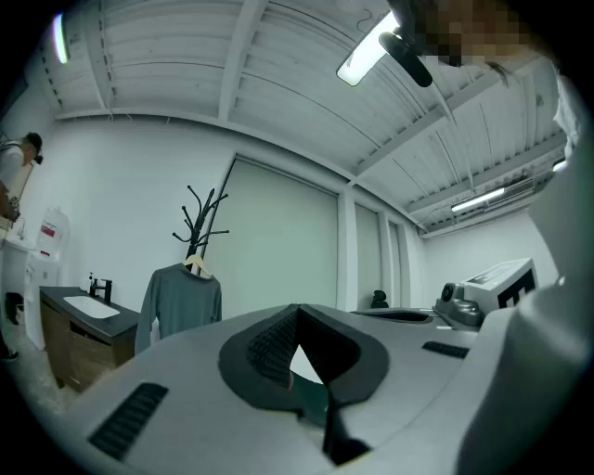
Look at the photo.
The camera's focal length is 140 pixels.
- So how far away from us is the sweater seen at 181,301 in this picture (meters)? Tell me briefly.
- It's about 0.58 meters away.
- What depth does the camera see pixel 384,162 at (meters)? Tell me briefly.
- About 1.63 meters.
- Let me know the depth of pixel 181,158. In meters, please. Tell me briefly.
- Approximately 1.10 meters.
- am i right that pixel 329,136 is further from camera than pixel 337,212
Yes or no?
- No
- Which sits in front relative to the camera, pixel 298,145 or pixel 361,168? Tell me briefly.
- Pixel 298,145, I think.
- At what distance from the camera does pixel 349,206 appear (meters)? Tell me briefly.
- Approximately 2.06 meters.
- Estimate the true distance between the sweater seen at 181,301 and pixel 384,162. In meters, please. Tell me briefly.
- I'd say 2.51 meters.
